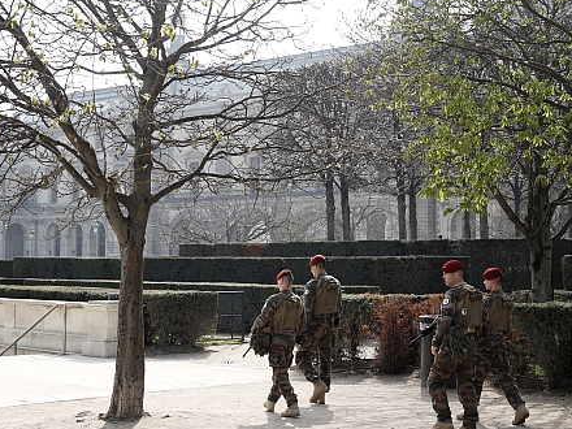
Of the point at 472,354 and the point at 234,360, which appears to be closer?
the point at 472,354

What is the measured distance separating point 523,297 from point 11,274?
24.7 meters

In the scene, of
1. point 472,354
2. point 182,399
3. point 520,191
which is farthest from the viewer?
point 520,191

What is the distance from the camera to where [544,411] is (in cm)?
1061

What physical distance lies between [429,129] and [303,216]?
118 ft

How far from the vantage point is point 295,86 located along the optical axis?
11.1 metres

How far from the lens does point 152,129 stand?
382 inches

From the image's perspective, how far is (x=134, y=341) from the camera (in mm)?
9772

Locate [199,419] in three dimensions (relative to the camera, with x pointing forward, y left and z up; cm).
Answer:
(972, 89, -212)

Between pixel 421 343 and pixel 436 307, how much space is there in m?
1.07

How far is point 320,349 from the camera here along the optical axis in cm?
1087

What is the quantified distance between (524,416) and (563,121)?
373 centimetres

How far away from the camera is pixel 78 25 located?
8.55 meters

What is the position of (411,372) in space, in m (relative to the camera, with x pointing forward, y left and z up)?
(13.90, -1.84, -2.31)

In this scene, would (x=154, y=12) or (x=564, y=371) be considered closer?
(x=154, y=12)

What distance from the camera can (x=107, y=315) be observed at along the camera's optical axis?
52.4ft

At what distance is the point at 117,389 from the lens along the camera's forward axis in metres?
9.65

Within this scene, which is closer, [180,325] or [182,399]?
[182,399]

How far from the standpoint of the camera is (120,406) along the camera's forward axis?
9.62 meters

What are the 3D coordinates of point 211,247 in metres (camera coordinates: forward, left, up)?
(34.16, 2.71, -1.20)

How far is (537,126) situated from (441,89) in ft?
4.08

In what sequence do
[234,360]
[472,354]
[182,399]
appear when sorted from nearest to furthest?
[472,354], [182,399], [234,360]

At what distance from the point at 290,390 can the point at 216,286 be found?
12.8m
